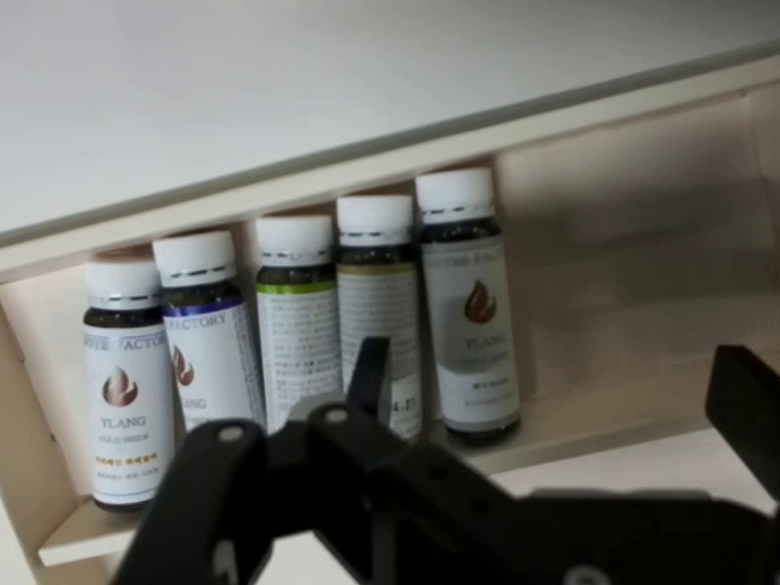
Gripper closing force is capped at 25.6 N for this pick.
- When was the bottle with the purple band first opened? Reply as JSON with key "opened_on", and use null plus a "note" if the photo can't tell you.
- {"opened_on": null, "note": "can't tell from the photo"}
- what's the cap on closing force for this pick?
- 25.6 N
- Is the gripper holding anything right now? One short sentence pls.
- The gripper doesn't appear to be holding anything.
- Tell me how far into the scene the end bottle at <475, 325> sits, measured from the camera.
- around 6.8 inches
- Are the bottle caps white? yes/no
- Yes, all white.
